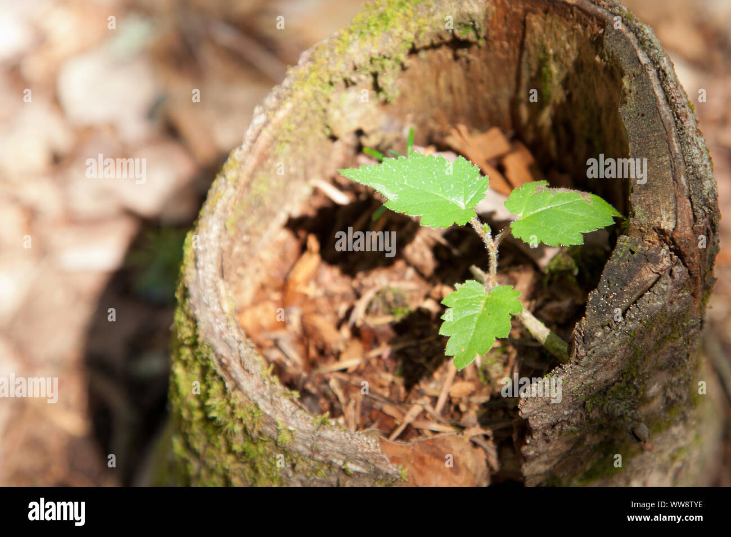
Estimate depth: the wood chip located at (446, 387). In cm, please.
Roughly 22.8 cm.
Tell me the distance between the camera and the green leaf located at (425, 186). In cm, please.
Roughly 19.9 cm.
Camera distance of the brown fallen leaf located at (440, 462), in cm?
Roughly 21.2 cm.
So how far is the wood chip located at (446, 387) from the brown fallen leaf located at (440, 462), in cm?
Roughly 2.5 cm.
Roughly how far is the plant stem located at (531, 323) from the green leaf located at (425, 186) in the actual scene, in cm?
Roughly 4.8 cm.
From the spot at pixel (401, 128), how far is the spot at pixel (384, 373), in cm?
Roughly 8.8 cm.
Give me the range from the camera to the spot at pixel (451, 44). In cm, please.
Roughly 24.0 cm.
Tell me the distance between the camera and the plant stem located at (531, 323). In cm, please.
Roughly 20.1 cm.
